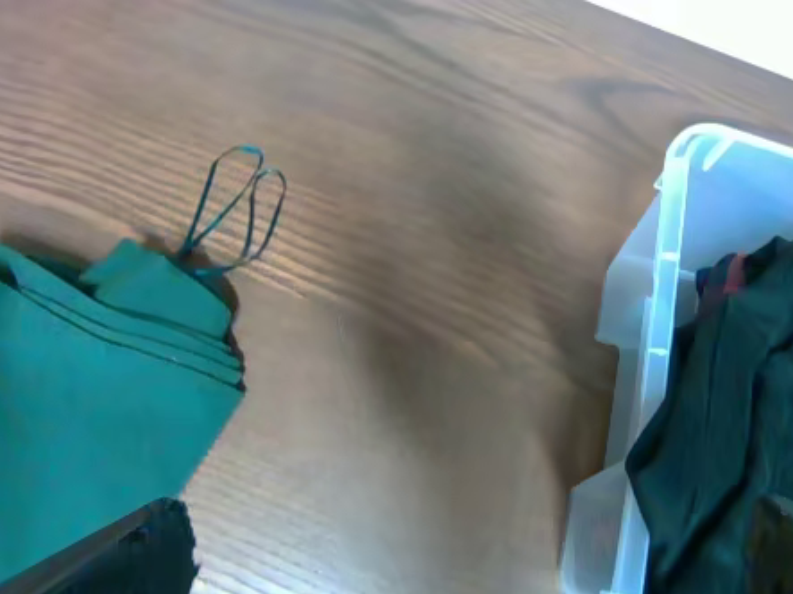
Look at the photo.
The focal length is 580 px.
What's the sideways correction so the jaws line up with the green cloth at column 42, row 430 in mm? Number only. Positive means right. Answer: -231
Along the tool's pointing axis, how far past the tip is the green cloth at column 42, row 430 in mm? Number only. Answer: 191
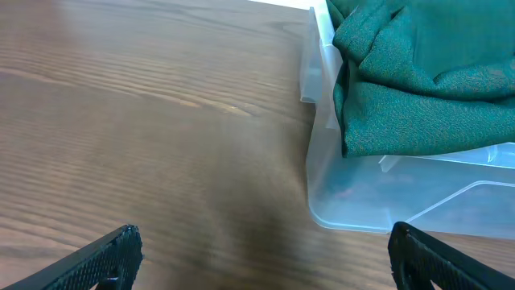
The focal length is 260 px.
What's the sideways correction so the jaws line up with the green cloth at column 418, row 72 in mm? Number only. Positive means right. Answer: +65
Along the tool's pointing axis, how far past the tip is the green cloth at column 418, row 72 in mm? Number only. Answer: 36
